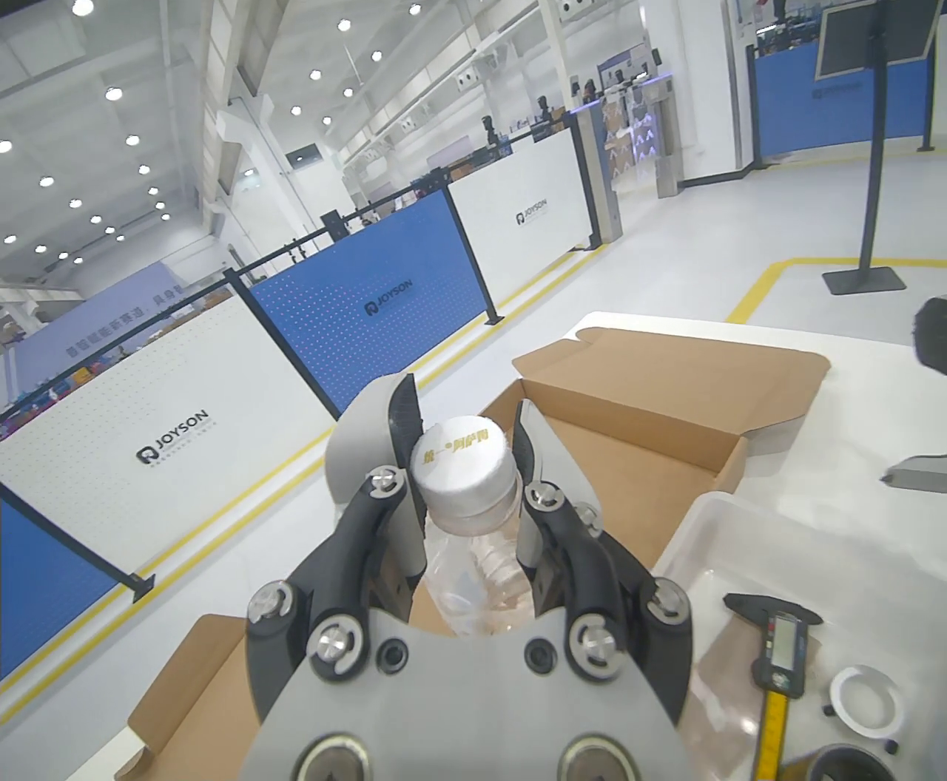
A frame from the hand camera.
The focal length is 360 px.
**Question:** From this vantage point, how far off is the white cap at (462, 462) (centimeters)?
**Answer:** 11.4 centimeters

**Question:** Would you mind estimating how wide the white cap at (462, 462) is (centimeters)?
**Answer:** 3.1 centimeters

